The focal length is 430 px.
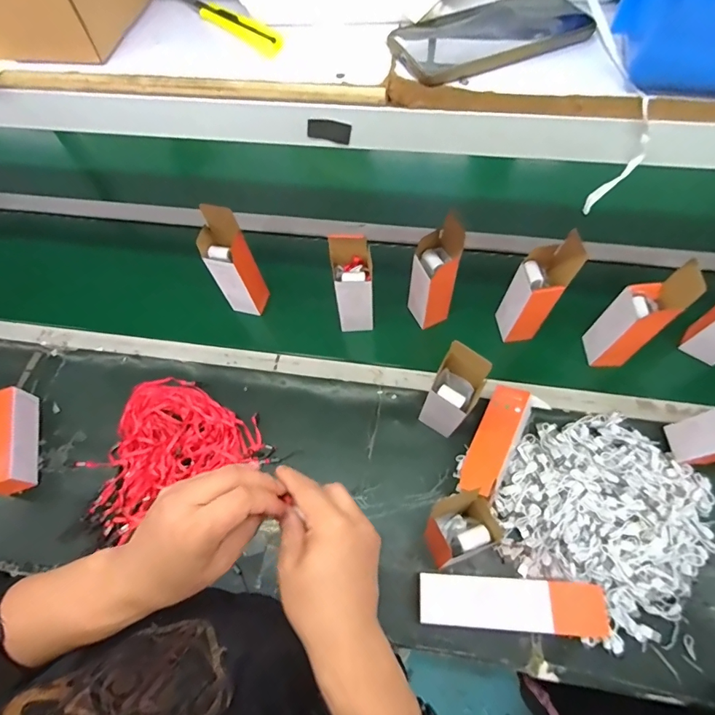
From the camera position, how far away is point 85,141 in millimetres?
1127

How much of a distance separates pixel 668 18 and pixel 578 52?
82 mm

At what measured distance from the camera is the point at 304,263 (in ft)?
3.482

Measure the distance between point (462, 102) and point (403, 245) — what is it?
61.3 centimetres

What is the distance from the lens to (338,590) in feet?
1.030

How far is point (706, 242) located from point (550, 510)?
753mm

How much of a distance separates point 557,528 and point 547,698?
18.72 inches

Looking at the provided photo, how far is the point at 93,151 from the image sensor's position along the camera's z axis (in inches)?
45.47

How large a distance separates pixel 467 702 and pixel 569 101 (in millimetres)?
1418

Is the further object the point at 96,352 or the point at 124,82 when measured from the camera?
the point at 96,352

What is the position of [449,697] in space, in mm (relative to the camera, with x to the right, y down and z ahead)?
(252, 932, 1178)

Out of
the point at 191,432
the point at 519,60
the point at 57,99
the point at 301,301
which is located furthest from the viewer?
the point at 301,301

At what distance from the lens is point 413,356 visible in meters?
0.921

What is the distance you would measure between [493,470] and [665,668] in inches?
13.76

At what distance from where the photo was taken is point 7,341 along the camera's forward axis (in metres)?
0.924

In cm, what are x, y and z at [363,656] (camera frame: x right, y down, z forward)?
(0.4, 21.0, 30.3)

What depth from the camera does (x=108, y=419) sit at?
2.744 ft

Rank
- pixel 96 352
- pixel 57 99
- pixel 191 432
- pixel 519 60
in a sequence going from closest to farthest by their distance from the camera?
pixel 519 60
pixel 57 99
pixel 191 432
pixel 96 352

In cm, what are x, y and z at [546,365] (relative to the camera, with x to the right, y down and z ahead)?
(38.4, 1.7, 87.5)

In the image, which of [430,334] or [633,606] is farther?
[430,334]

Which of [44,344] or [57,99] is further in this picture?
[44,344]

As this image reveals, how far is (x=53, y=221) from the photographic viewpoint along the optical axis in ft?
3.538

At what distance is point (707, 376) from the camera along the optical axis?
1054 mm
